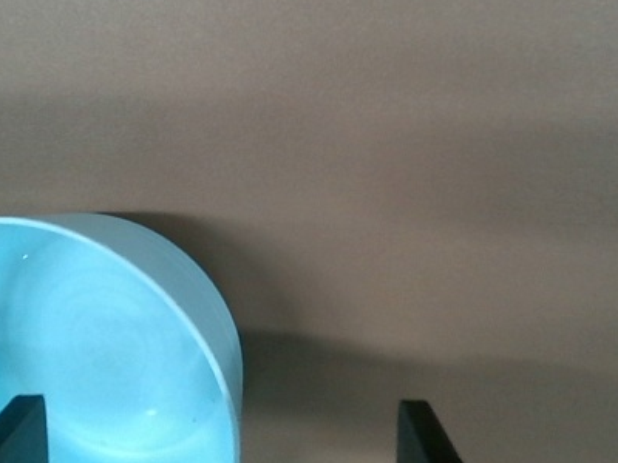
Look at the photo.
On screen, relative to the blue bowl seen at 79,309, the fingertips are lower.
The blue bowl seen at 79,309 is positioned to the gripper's left.
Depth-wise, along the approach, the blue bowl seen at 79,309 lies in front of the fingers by 2 in.
